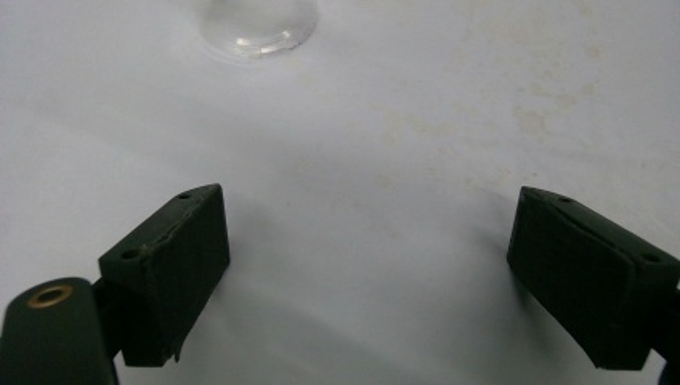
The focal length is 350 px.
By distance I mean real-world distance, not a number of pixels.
what is distance between the point at (481, 137) and the point at (345, 243)
approx. 2.4 inches

Checking: how far is the point at (600, 66) from my camera right now?
approx. 5.4 inches

How far does the camera sit from the point at (345, 243)?
approx. 4.0 inches

Does the point at (613, 79) lie farther from the camera than the point at (600, 220)? (Y/N)
Y

What's the distance from my viewpoint to the point at (672, 151)?
approx. 4.7 inches

Distance, the point at (600, 220) to the point at (406, 138)?
approx. 2.5 inches

